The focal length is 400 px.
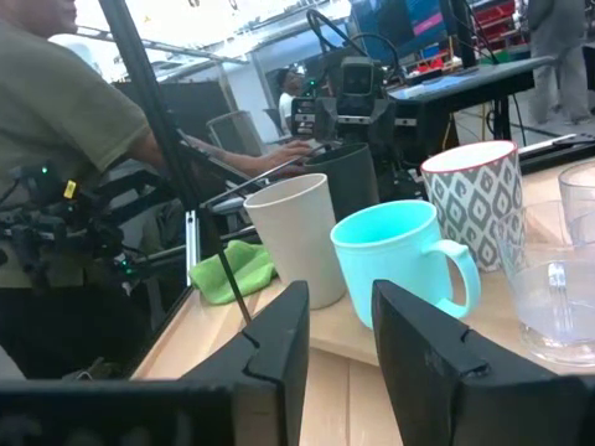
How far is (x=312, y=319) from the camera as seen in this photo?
395 millimetres

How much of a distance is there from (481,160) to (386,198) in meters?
0.390

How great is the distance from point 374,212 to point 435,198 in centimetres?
6.9

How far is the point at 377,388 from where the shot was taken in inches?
13.38

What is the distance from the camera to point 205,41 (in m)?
4.447

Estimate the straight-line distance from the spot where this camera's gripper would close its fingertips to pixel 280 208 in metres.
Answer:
0.255

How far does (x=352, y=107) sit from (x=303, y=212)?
26.3cm

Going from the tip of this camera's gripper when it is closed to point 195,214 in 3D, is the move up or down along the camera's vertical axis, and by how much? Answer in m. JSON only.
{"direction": "up", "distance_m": 0.035}

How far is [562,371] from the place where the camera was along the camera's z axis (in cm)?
24.6

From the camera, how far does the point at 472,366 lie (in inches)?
2.36

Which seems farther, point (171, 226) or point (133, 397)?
point (171, 226)

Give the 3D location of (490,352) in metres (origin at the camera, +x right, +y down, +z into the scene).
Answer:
(0.031, 0.021, 0.064)

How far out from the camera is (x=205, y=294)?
623mm

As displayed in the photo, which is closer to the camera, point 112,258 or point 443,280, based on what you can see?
point 443,280

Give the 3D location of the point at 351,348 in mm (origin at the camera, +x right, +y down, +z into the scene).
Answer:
(45, 106, 337)

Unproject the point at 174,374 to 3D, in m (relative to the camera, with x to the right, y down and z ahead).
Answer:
(-0.144, 0.177, 0.467)

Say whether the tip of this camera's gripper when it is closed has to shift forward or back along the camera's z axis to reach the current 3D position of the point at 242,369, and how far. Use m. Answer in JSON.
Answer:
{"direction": "back", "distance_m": 0.049}

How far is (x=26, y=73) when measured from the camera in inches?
28.19

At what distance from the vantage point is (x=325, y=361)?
398mm

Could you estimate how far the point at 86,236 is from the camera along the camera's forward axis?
0.842 metres

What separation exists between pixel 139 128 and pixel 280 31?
4.343 m

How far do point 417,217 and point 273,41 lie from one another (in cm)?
483.2

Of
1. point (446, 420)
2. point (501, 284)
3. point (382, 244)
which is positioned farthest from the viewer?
point (501, 284)

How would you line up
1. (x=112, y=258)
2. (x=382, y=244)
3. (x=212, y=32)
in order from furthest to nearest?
1. (x=212, y=32)
2. (x=112, y=258)
3. (x=382, y=244)

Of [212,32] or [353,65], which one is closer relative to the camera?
[353,65]

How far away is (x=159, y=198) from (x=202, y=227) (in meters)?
0.229

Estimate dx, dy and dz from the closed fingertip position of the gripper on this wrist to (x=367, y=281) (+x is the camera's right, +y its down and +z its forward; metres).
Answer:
(0.041, 0.025, 0.194)
